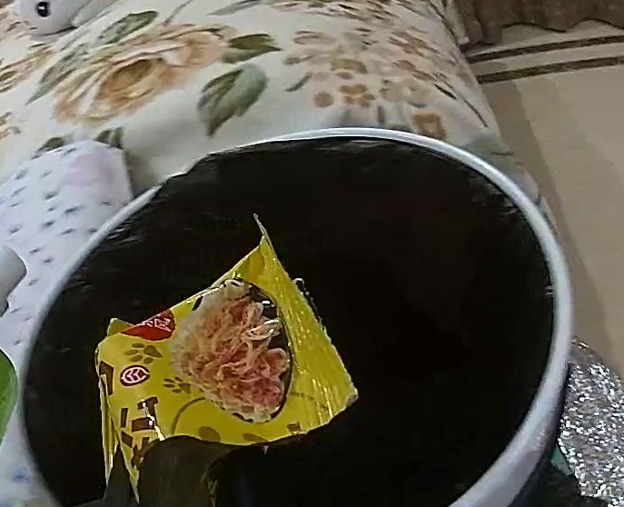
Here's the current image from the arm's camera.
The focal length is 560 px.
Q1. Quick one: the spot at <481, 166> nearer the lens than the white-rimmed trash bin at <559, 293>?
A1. No

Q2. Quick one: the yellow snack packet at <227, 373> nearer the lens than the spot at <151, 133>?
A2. Yes

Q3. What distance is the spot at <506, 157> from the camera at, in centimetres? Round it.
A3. Roughly 44 cm from the viewpoint.

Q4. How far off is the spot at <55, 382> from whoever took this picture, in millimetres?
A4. 197 mm, roughly.

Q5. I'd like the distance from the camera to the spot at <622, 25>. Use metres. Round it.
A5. It's 1.32 m away.

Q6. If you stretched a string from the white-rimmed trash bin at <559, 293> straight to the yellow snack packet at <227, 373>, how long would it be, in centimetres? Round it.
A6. They're about 11 cm apart.

